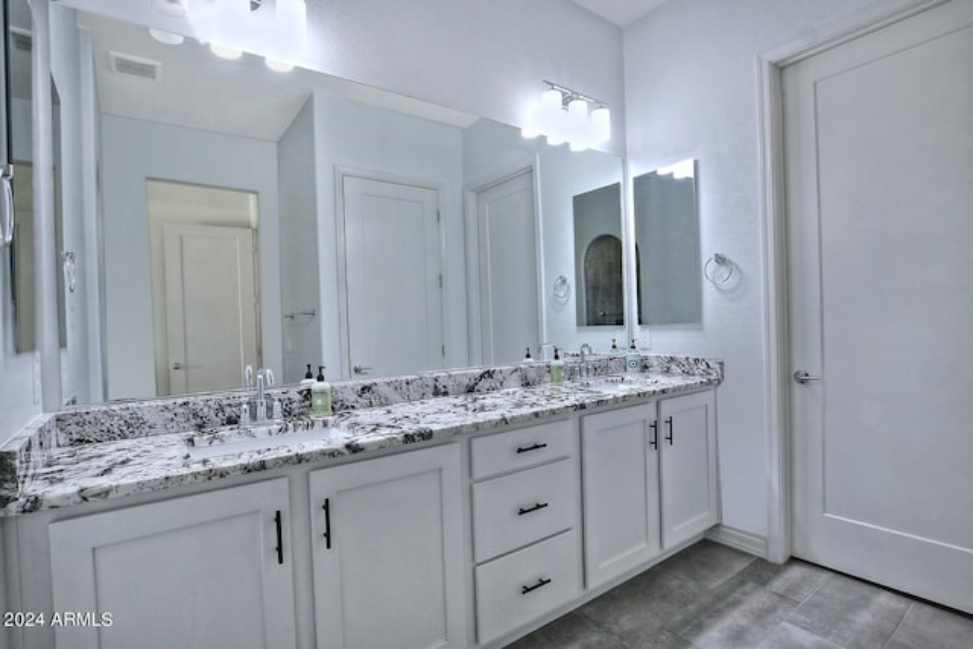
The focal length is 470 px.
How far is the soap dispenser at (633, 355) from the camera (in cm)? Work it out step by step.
Edge pixels: (633, 339), (633, 372)
Real span: about 18.7 cm
Span in pixels = 372 - 339 = 33 px
Depth = focal length * real span / span in pixels = 470 * 18.7 / 33 = 266.3 cm
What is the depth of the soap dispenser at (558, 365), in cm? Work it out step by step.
Edge pixels: (556, 346), (556, 384)
Real span: about 18.2 cm
Span in pixels = 384 - 346 = 38 px
Depth = focal length * real span / span in pixels = 470 * 18.2 / 38 = 225.1 cm
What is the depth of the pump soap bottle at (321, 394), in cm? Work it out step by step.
Edge pixels: (320, 365), (322, 417)
Real span: about 17.8 cm
Span in pixels = sqrt((322 - 320)^2 + (417 - 365)^2) = 52 px
Depth = focal length * real span / span in pixels = 470 * 17.8 / 52 = 160.9 cm
